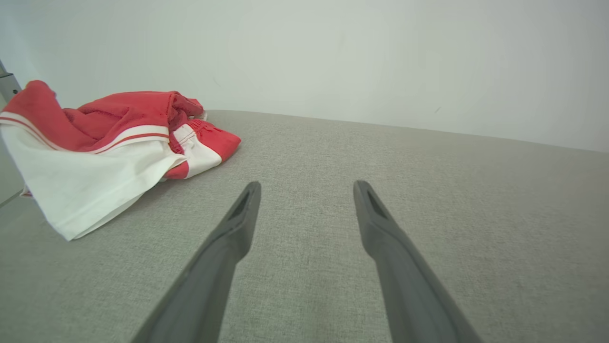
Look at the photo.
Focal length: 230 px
d(the point at (x=82, y=172), the garment seen at (x=104, y=147)) - 4cm
d(the point at (x=509, y=34), the point at (x=86, y=210)) - 79cm
d(the point at (x=253, y=201), the point at (x=224, y=121)) - 37cm
d(the point at (x=103, y=16), the point at (x=548, y=101)) - 113cm
